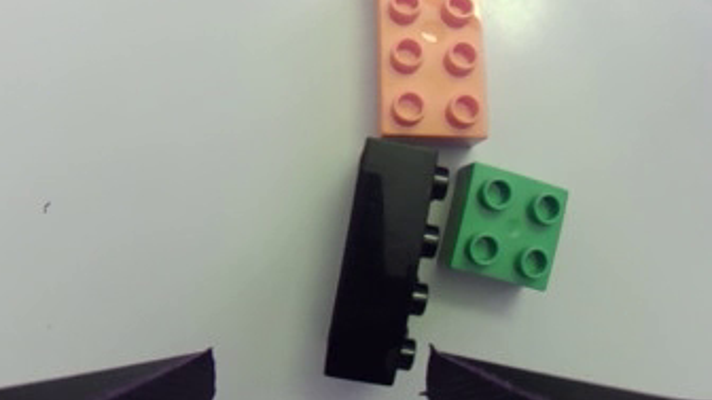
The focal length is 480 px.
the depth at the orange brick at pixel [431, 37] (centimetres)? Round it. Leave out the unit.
13
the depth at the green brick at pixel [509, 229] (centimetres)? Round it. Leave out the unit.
13
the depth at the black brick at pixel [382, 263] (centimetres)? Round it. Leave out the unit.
12
